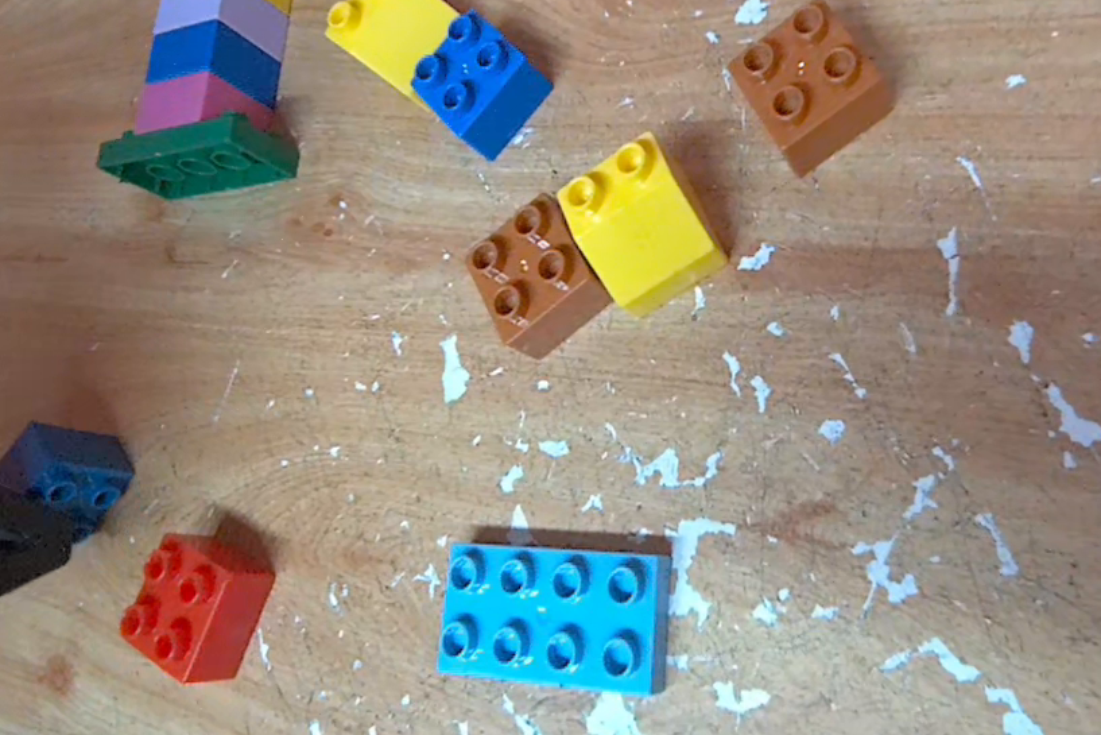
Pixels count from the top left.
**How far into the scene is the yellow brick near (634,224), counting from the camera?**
about 9.8 inches

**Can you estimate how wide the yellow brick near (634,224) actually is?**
about 1.3 inches

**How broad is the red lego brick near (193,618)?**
about 1.4 inches

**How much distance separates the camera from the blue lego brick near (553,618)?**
about 9.5 inches

